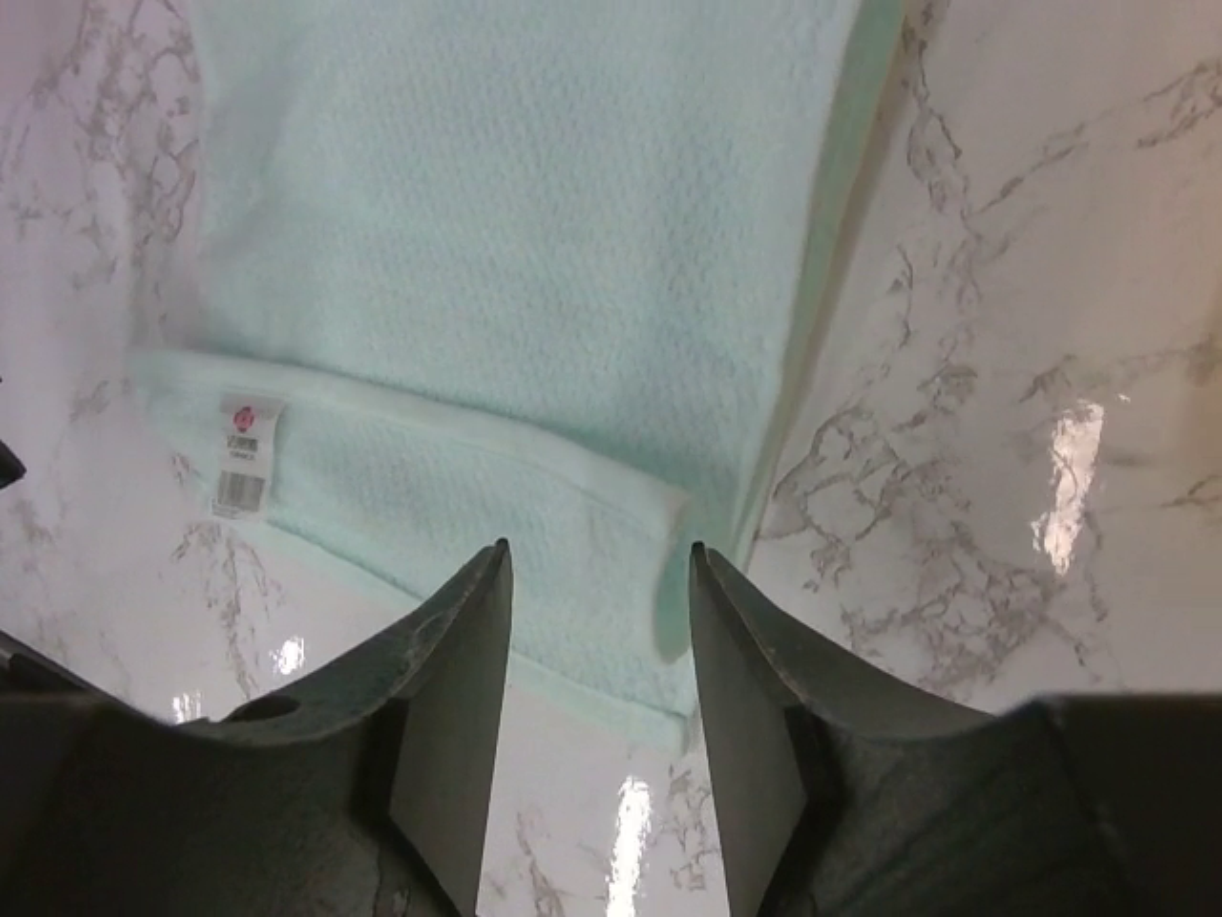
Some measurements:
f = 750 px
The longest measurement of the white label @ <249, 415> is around 4.6 cm.
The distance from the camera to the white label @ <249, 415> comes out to 27.7 cm.
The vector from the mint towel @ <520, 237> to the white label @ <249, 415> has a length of 12.8 cm.
